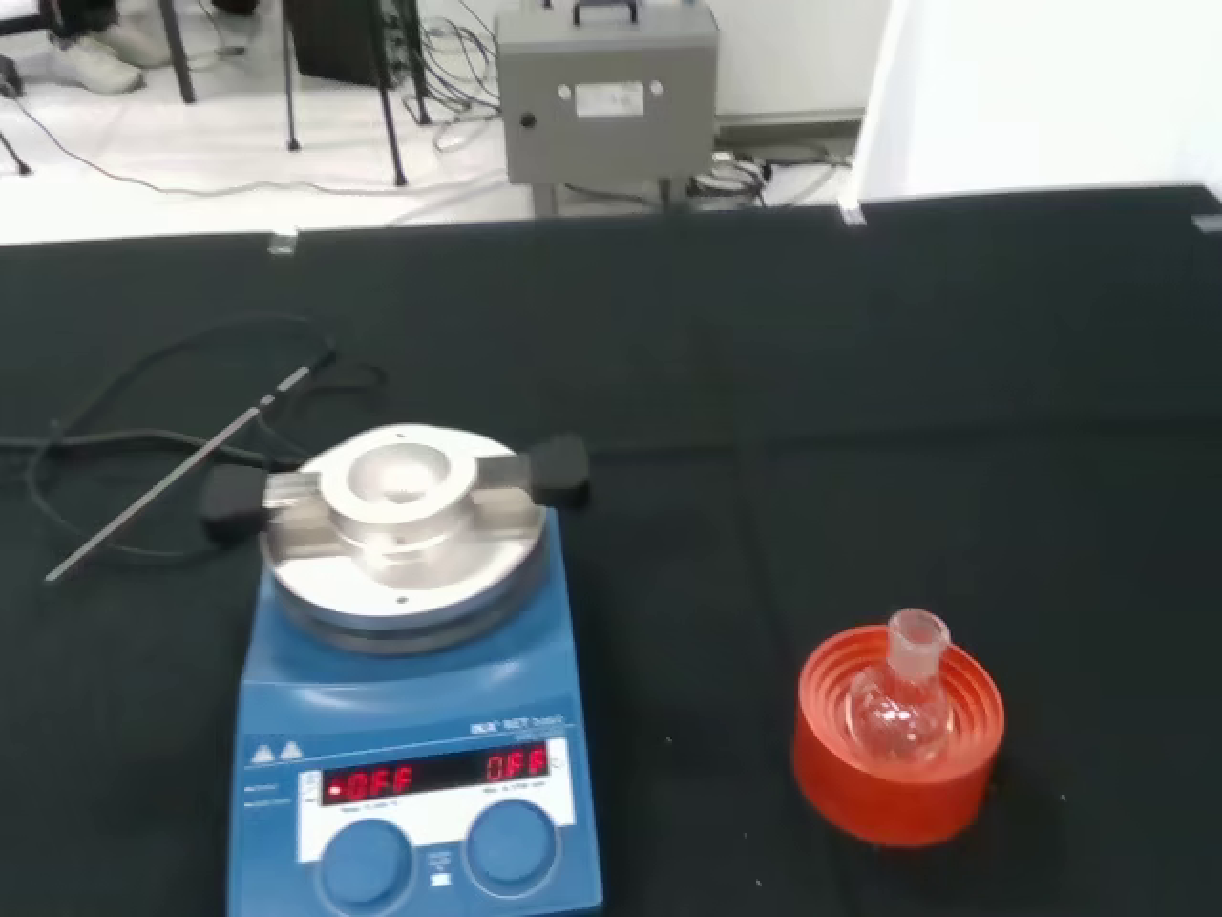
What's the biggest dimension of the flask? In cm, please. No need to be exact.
7 cm

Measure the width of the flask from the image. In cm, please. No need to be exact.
4 cm

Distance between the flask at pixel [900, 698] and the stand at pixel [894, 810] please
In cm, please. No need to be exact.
5 cm

